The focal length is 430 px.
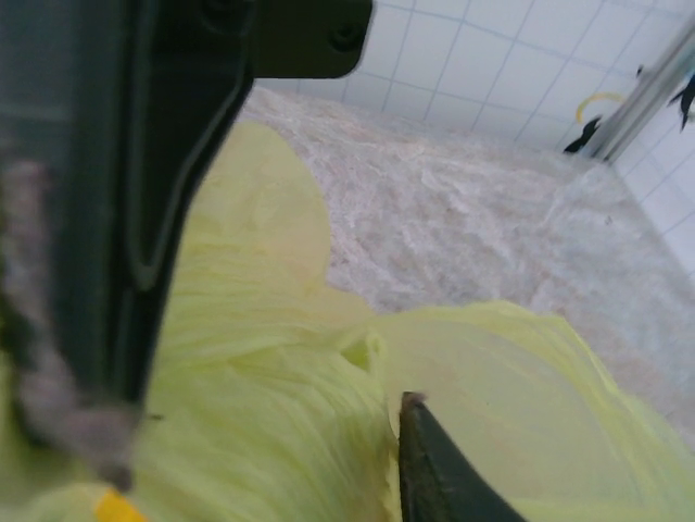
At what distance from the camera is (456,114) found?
0.692m

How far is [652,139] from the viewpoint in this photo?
65.9 cm

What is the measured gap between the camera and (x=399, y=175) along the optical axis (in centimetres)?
52.9

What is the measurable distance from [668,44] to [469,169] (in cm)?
35.6

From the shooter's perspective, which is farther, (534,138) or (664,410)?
(534,138)

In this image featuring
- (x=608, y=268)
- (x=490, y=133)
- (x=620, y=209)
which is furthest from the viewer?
(x=490, y=133)

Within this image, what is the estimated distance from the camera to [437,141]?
1.986ft

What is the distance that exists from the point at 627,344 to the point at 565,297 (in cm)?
7.4

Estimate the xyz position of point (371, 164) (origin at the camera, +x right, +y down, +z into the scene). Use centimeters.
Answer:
(2.5, -12.1, 53.1)

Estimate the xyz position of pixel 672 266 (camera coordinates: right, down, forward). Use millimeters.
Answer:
(417, 7, 545)

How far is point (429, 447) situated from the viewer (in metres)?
0.068

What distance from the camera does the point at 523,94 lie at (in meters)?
0.667

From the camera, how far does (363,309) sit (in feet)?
1.239

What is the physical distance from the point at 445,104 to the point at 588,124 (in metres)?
0.252

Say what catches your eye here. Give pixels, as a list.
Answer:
- plastic bag (521, 392)

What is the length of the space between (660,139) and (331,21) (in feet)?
2.447

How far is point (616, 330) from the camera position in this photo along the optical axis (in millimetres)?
443

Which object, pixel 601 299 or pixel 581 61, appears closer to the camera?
pixel 601 299
